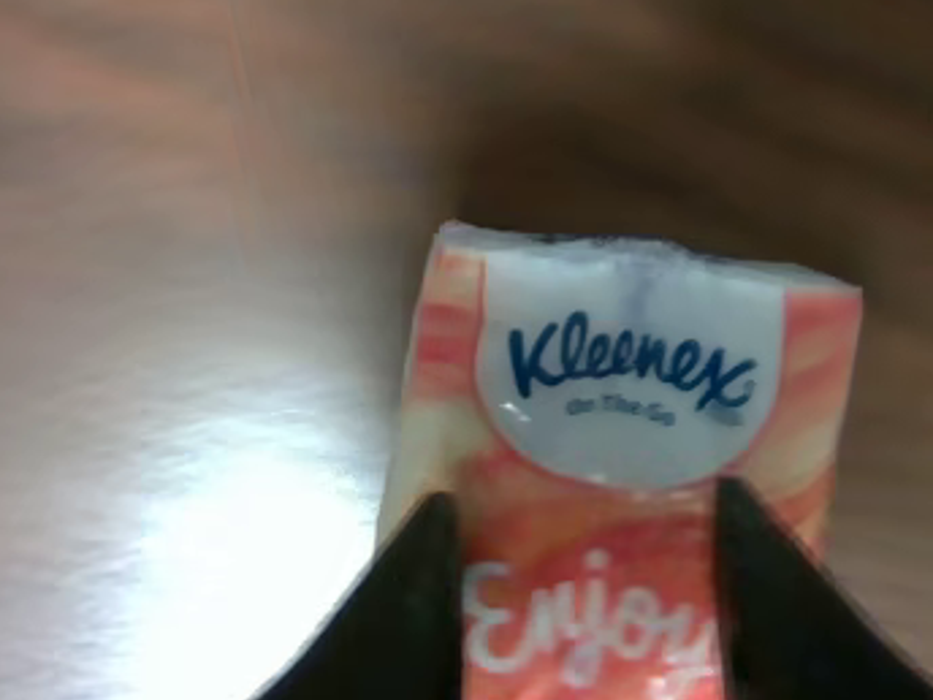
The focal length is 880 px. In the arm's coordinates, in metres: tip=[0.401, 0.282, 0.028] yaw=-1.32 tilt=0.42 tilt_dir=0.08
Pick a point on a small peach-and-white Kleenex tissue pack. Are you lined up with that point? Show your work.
Small peach-and-white Kleenex tissue pack: pixel (630, 367)
Spot straight below the gripper: (565, 563)
Offset right in the picture ≈ 0.005 m
Offset up in the picture ≈ 0.023 m
Picture right, in the arm's axes = (cos(yaw), sin(yaw)) = (cos(-1.32), sin(-1.32)) = (0.248, -0.969)
Picture up, in the arm's axes = (-sin(yaw), cos(yaw)) = (0.969, 0.248)
Move = offset right · picture right + offset up · picture up = 0.005 · (0.248, -0.969) + 0.023 · (0.969, 0.248) = (0.024, 0.001) m
Target = tip + move = (0.401, 0.282) + (0.024, 0.001) = (0.425, 0.283) m
Distance to move = √(0.024² + 0.001²) = 0.024 m
Lined up (within 0.02 m)? 0.024 ≥ 0.02, so no
